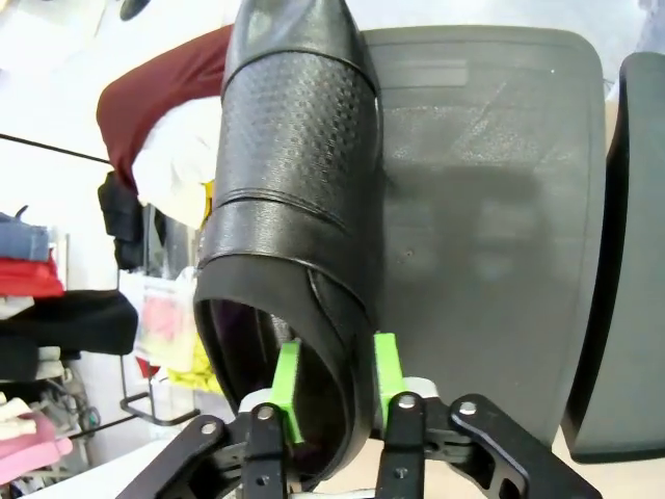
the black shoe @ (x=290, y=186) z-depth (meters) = 0.14
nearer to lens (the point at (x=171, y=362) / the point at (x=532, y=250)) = point at (x=532, y=250)
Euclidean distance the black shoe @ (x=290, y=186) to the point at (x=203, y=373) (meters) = 1.32
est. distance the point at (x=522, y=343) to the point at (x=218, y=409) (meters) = 1.51
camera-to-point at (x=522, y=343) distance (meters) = 0.19
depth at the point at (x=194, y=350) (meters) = 1.29
